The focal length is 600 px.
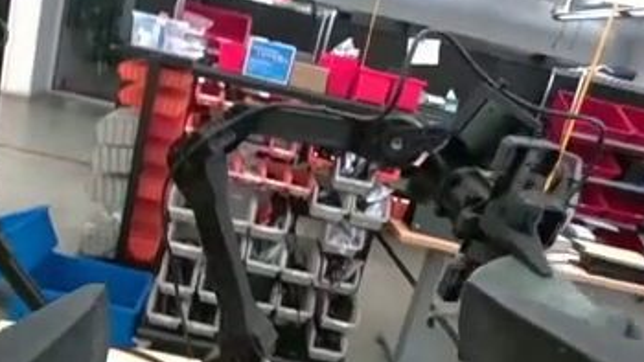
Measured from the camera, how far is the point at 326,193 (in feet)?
8.398

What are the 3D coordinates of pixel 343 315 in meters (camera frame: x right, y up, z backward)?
(0.087, -0.615, -2.731)

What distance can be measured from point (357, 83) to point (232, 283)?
185.5 cm

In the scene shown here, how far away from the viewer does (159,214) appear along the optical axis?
294.1 centimetres

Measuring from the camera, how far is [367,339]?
10.939 ft

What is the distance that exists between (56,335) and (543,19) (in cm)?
610.0

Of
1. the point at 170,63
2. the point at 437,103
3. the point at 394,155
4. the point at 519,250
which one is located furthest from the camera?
the point at 437,103

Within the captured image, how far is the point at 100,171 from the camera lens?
3.017 m

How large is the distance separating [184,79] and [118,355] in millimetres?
2106

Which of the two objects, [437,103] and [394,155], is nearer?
[394,155]

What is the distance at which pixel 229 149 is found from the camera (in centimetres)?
72.4

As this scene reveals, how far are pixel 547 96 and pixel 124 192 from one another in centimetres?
416.3

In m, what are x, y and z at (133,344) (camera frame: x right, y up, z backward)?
(-0.821, -0.715, -2.460)

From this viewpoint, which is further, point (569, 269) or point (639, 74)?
point (639, 74)

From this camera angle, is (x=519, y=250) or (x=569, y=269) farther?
(x=569, y=269)

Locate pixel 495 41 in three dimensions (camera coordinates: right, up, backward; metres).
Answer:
(1.518, 1.244, -5.659)

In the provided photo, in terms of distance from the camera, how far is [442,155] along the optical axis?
0.688 m

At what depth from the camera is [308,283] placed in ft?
8.580

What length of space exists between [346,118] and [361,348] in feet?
8.864

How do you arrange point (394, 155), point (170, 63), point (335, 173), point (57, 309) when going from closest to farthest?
point (57, 309) < point (394, 155) < point (335, 173) < point (170, 63)

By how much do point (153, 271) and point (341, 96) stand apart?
129.9cm

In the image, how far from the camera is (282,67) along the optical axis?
243.7 cm

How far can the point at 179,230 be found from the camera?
2502 mm
